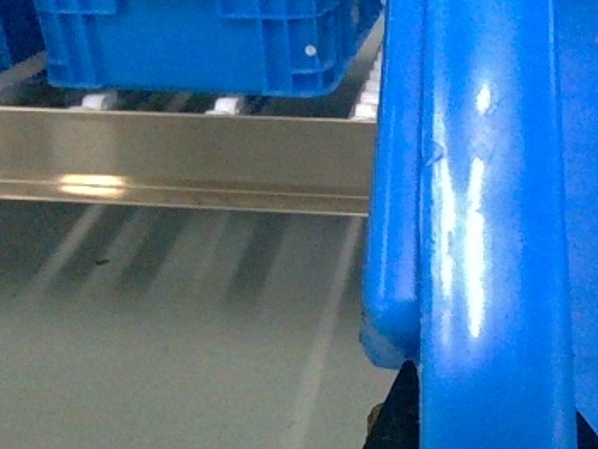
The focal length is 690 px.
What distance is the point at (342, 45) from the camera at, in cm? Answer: roughly 75.1 centimeters
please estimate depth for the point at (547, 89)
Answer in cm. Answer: roughly 7.7 centimeters
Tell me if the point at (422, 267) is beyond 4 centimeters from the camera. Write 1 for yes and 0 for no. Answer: 1
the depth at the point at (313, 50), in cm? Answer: roughly 69.7 centimeters
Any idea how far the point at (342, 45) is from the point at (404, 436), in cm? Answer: roughly 71.3 centimeters
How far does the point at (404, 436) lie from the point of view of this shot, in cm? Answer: roughly 7.3 centimeters
